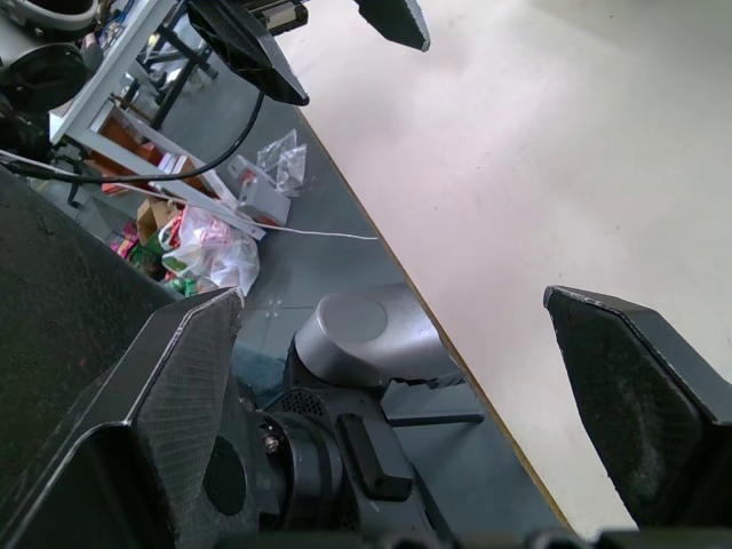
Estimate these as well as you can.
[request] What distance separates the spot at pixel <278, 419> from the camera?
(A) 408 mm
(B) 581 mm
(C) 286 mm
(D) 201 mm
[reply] (C) 286 mm
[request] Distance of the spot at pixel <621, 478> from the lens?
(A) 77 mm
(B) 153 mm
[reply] (A) 77 mm
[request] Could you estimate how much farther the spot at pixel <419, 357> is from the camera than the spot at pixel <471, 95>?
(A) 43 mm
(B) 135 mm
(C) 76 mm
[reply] (B) 135 mm
